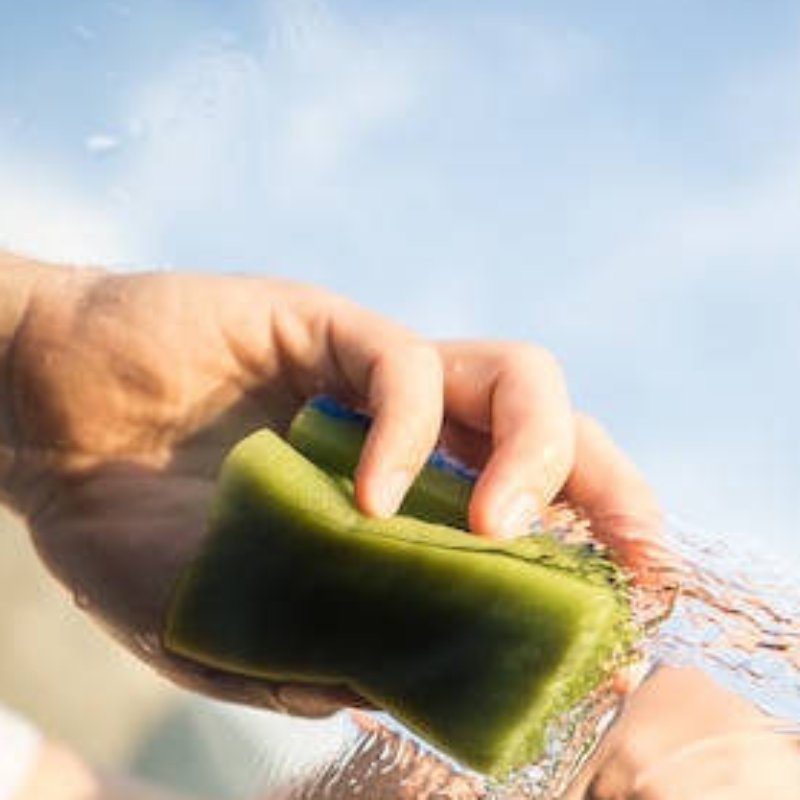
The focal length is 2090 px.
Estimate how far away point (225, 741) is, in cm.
54.4
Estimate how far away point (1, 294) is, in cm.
58.7
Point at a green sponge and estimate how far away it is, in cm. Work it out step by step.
Position in the image: (395, 597)
Edges: (211, 533), (608, 671)
Size in the image = √((608 - 211)² + (671 - 533)²) = 420 px
Actual size ≈ 10.5 cm
Distance = focal length · actual size / size in the image = 2090 · 10.5 / 420 = 52.2 cm
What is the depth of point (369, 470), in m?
0.529
